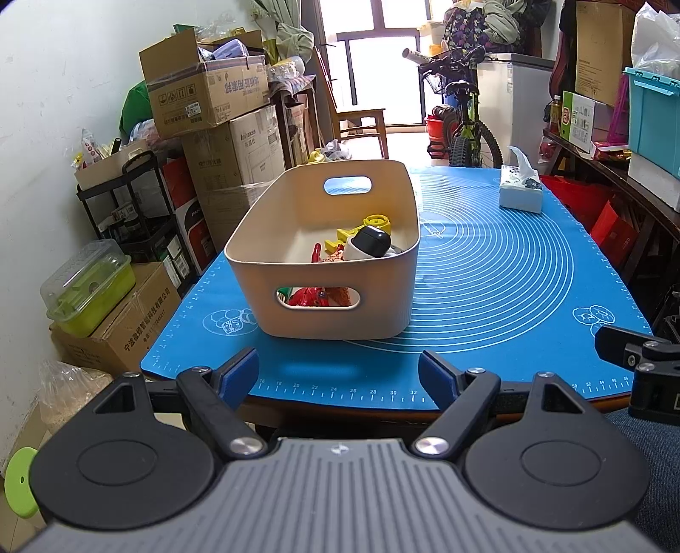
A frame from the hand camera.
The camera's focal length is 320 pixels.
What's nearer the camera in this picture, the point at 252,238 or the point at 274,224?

The point at 252,238.

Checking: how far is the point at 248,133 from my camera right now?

1.06 m.

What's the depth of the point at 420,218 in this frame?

0.55 m.

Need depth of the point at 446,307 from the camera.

0.37 m.

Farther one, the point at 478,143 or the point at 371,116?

The point at 371,116.

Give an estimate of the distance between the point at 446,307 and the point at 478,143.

0.99 m.

